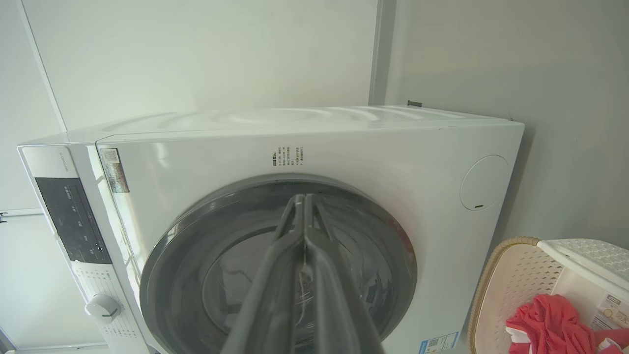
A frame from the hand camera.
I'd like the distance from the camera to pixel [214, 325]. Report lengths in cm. 48
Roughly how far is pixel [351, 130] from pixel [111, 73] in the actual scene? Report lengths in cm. 88
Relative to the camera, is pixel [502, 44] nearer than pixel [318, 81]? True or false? True.
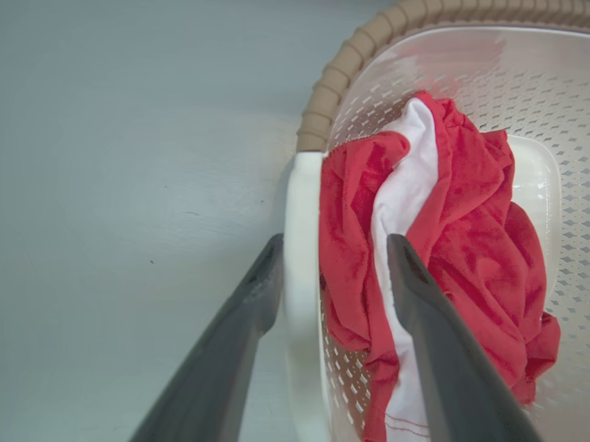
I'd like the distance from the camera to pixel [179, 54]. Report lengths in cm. 24
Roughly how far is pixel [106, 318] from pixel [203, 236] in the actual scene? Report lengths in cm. 9
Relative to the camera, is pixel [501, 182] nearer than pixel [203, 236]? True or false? True.
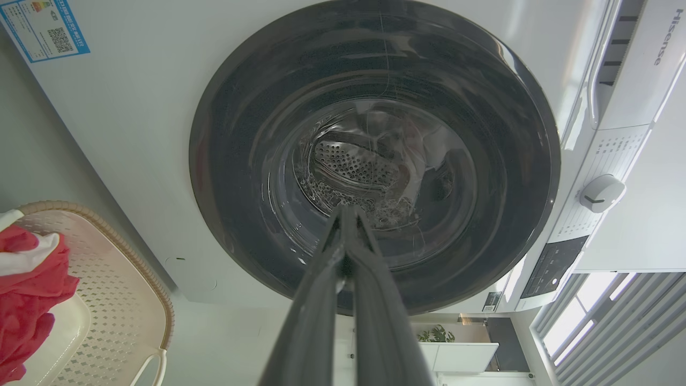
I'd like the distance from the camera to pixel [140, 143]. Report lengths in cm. 39
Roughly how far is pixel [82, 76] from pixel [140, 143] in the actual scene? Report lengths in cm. 11
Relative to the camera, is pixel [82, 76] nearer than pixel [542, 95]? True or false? False.
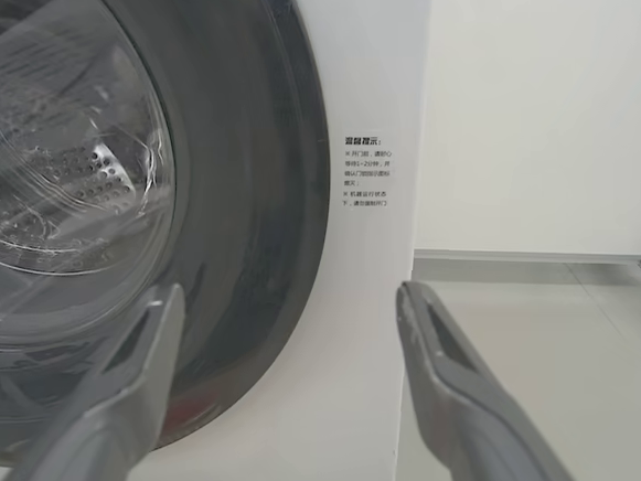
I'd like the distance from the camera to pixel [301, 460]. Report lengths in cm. 47
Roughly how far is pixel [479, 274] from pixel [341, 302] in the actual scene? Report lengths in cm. 82
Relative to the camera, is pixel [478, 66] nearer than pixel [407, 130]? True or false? False.
